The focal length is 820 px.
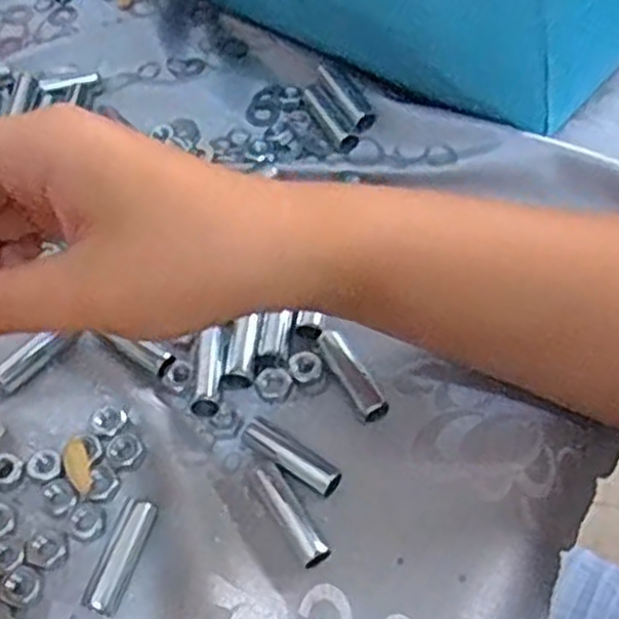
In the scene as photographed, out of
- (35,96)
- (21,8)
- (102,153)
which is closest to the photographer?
(102,153)

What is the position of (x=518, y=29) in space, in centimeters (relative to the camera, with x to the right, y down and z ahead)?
(8.4, -11.3, 34.1)

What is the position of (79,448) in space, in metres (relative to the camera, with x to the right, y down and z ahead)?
(-0.085, 0.051, 0.296)

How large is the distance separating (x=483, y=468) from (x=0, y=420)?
0.604 feet

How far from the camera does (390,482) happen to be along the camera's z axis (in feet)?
0.96

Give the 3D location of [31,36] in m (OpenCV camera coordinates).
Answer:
(-0.153, -0.150, 0.454)

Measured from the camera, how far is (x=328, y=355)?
318mm

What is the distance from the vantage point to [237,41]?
43.8 cm

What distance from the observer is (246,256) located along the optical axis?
23.3 centimetres

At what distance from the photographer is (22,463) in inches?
11.83

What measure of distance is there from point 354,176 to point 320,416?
0.389 ft

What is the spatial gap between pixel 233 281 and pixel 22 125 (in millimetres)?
70

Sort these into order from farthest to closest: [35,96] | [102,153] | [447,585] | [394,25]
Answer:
[35,96], [394,25], [447,585], [102,153]

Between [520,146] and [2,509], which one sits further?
[520,146]

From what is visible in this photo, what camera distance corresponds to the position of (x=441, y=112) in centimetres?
38.6

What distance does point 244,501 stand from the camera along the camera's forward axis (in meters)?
0.29

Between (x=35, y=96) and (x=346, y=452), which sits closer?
(x=346, y=452)

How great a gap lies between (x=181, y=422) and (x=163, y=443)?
0.01 meters

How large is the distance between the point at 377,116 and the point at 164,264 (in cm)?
19.4

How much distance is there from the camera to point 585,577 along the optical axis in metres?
0.47

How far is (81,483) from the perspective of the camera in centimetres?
29.1

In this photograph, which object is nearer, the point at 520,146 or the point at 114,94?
the point at 520,146

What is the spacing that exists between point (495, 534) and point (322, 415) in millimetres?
76
